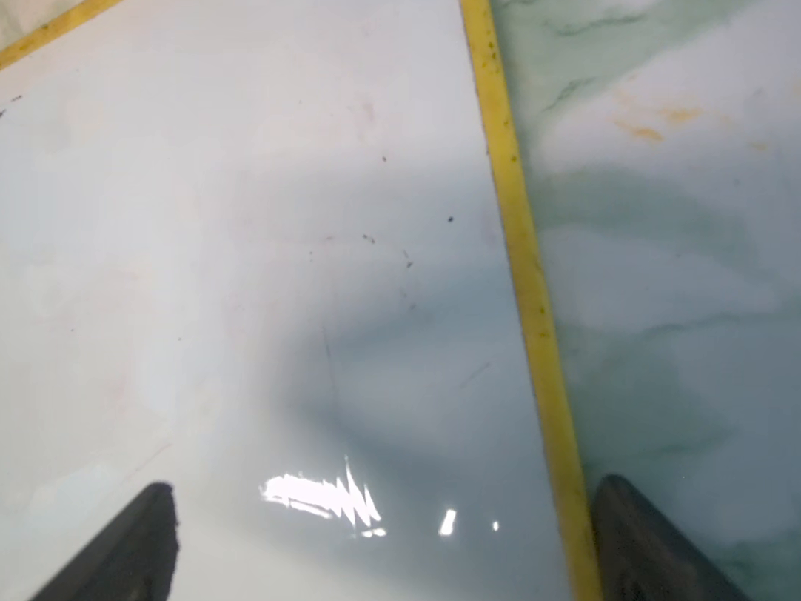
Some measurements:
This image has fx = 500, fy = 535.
fingertip-to-whiteboard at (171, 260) distance: 9 centimetres
